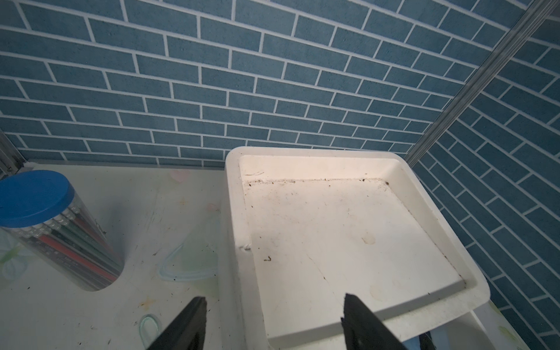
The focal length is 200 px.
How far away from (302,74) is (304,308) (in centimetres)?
46.1

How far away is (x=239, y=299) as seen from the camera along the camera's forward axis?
0.483 feet

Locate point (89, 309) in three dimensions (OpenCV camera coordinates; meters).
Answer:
(-0.299, 0.185, 0.317)

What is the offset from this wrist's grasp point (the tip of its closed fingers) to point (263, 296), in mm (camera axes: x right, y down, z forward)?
(-9, 32, 64)

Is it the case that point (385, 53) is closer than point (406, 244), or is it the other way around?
point (406, 244)

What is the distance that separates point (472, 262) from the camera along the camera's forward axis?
0.217 metres

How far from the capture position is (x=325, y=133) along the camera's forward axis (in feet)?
1.967

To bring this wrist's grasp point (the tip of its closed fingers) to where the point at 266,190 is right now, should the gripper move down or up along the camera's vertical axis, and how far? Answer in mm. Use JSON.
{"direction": "up", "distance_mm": 46}

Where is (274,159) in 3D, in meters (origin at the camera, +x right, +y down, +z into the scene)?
(0.001, -0.031, 0.233)

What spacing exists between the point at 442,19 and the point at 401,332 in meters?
0.608

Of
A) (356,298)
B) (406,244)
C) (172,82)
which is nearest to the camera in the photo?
(356,298)

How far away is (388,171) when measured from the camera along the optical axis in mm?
295

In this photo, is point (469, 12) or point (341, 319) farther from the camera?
point (469, 12)

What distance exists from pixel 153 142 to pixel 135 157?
0.074 m

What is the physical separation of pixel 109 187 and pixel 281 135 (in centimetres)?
44.9

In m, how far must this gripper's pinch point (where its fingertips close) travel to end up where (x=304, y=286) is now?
0.086

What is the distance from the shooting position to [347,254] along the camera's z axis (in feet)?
0.671

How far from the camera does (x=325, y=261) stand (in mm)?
192

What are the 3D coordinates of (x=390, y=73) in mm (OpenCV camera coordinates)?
(301, -275, 505)

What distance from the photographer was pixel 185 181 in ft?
1.724

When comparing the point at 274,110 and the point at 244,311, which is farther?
the point at 274,110

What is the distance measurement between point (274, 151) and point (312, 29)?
328 mm

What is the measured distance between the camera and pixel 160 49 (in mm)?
383

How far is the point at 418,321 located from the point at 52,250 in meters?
0.407

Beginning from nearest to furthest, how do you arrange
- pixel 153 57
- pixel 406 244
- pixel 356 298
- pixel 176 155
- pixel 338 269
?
pixel 356 298 < pixel 338 269 < pixel 406 244 < pixel 153 57 < pixel 176 155

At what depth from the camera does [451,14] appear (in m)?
0.438

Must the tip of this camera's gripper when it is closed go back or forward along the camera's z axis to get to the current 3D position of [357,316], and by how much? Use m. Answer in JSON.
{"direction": "back", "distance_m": 0.018}
